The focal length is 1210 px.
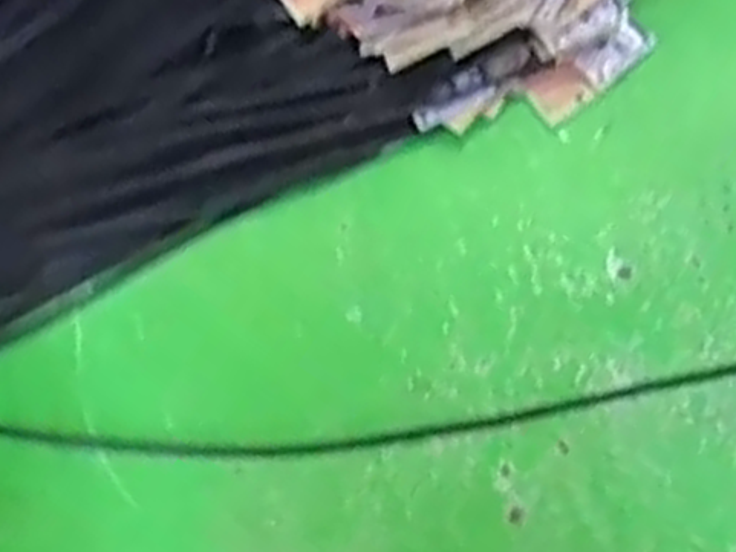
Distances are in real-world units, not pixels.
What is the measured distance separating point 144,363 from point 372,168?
88mm

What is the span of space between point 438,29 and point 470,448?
0.12 metres

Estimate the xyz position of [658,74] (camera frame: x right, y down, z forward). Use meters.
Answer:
(0.088, -0.061, 0.367)

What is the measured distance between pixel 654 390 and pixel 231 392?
12.2 cm

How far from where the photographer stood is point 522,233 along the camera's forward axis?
0.35 m

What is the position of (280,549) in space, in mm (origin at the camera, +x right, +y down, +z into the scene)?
(-25, 77, 337)

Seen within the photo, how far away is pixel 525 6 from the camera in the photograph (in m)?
0.34

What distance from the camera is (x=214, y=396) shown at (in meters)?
0.35

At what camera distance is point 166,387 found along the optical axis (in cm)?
34.8

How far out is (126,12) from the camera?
0.34 metres

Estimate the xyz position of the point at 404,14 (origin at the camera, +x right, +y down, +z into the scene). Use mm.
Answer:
(10, -73, 340)

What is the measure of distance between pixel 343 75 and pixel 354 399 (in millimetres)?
93

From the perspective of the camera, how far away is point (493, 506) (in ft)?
1.11

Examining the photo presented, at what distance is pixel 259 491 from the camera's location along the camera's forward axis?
13.45 inches

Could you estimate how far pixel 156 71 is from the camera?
0.35 meters

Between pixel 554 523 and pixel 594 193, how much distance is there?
0.10 m

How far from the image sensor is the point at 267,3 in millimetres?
345

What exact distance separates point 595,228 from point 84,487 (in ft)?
0.55
